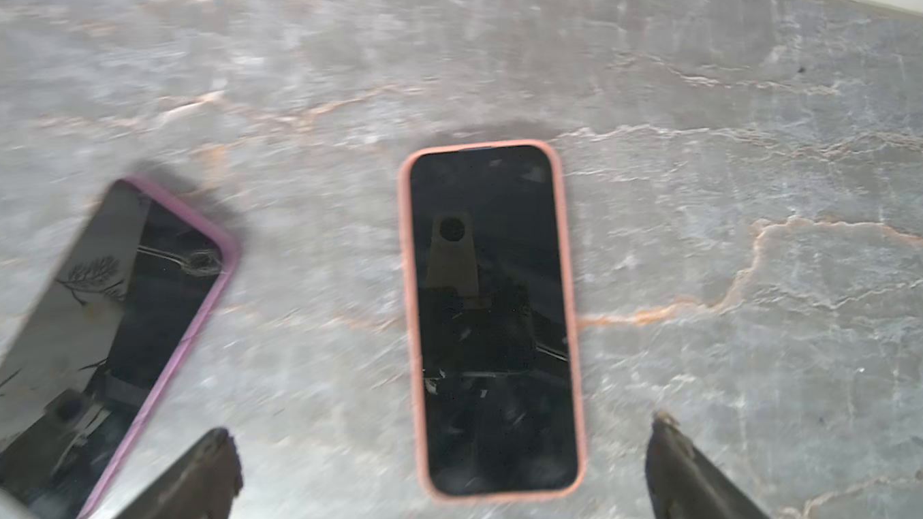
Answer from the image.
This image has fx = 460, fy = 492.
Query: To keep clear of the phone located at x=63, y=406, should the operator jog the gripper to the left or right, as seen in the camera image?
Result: right
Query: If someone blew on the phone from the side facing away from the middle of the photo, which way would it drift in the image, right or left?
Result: right
